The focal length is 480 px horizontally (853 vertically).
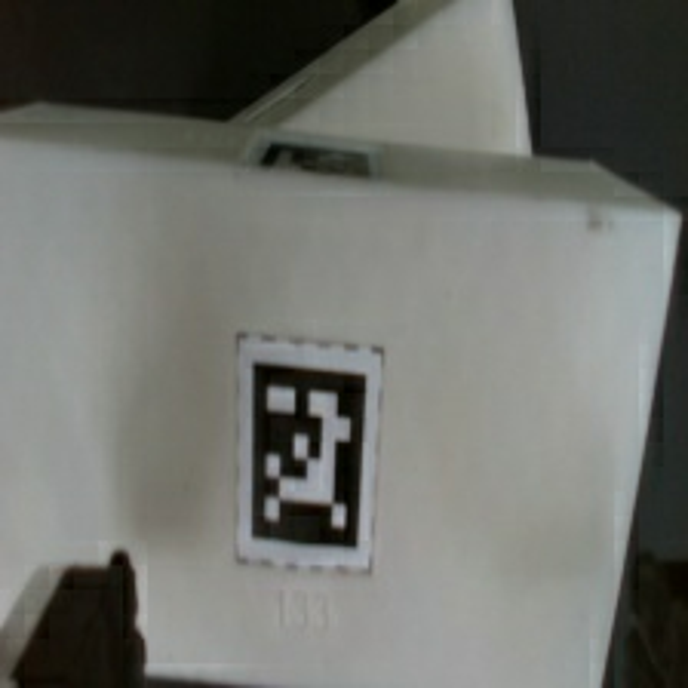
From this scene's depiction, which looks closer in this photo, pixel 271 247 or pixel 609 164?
pixel 271 247

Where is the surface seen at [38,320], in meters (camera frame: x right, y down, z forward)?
(-0.051, -0.002, 0.080)

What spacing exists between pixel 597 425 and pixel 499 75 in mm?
55

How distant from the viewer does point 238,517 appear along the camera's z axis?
88mm

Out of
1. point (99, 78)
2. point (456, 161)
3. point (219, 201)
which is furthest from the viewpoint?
point (99, 78)

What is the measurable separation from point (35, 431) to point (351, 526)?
55 mm

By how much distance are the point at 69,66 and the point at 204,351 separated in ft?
0.650

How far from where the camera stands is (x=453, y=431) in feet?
0.280

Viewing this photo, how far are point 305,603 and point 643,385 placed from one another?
64 millimetres

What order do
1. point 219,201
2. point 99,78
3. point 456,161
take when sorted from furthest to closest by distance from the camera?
point 99,78 → point 456,161 → point 219,201

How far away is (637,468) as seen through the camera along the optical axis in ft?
0.284

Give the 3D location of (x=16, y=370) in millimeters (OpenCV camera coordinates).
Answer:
(-56, 3, 81)

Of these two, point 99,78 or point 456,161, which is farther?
point 99,78

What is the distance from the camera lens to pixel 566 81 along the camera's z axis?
0.844 ft

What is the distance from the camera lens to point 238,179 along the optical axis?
77 mm

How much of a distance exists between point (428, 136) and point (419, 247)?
0.044 metres

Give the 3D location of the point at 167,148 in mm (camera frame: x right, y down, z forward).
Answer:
(-30, -17, 79)

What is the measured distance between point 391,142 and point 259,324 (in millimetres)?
43

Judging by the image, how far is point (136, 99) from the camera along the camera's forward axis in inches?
9.31

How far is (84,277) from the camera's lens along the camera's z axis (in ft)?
0.260

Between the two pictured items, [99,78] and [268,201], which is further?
[99,78]

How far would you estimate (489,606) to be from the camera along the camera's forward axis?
92 millimetres

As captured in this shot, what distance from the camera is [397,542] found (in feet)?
0.292
